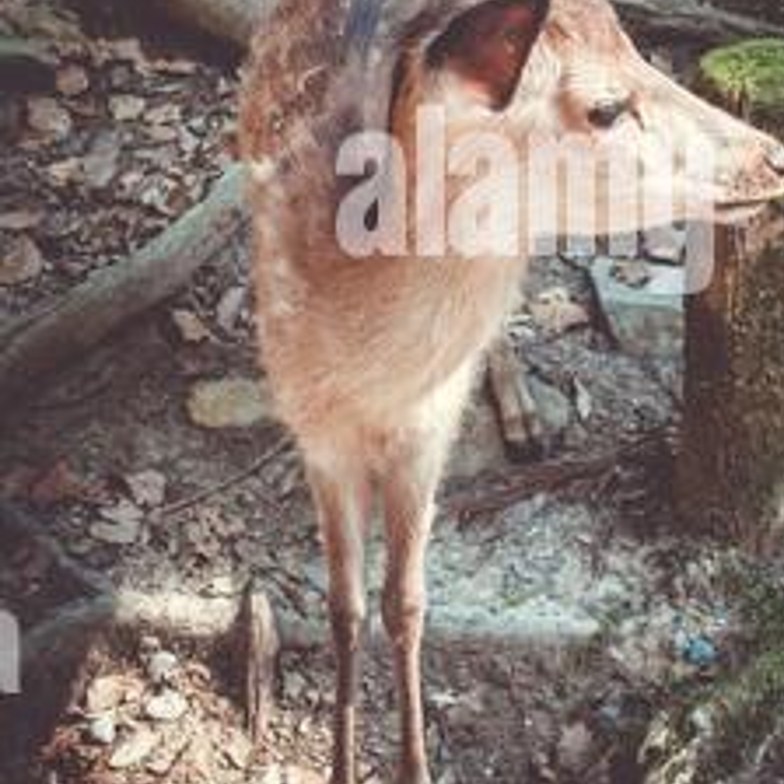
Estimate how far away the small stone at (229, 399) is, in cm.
436.3
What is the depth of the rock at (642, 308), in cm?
466.8
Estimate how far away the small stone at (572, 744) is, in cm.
380.1
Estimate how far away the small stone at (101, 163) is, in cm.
492.6
